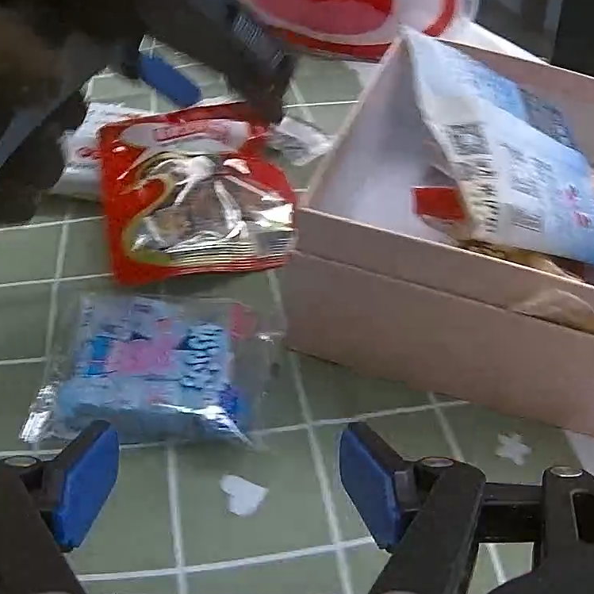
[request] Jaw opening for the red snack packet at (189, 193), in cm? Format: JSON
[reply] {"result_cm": 9.5}
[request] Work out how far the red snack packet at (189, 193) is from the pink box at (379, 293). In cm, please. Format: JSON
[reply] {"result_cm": 12.1}
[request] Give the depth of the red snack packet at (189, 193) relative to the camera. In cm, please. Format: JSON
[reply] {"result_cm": 28.4}
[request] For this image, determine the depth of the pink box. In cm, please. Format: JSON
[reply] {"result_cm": 19.8}
